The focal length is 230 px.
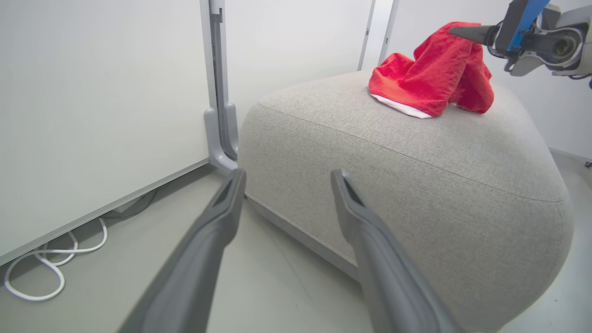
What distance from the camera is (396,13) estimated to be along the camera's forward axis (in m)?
1.276

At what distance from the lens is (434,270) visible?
30.6 centimetres

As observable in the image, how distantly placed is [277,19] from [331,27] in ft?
1.282

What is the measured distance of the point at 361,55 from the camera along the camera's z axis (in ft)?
4.711

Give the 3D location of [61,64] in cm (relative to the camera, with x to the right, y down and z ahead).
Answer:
(-42.2, -17.4, 37.8)

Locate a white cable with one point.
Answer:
(46, 268)

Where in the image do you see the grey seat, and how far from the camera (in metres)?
(416,162), 0.303 metres

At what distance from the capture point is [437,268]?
302 mm

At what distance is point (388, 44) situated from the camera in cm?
135.2

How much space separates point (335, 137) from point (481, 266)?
0.834 feet

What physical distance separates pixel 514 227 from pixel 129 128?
2.330 feet

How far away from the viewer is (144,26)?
1.530 ft

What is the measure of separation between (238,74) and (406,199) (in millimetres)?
637

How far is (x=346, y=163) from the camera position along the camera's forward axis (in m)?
0.349

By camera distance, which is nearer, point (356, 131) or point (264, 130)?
point (356, 131)

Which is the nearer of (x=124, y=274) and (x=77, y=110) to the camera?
(x=77, y=110)

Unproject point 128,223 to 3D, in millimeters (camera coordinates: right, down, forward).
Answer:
(-451, 168, 592)

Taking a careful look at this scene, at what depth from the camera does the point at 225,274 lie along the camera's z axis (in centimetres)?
49.5

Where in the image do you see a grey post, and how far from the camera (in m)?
(222, 116), 0.747 m

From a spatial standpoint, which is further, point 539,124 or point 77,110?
point 539,124
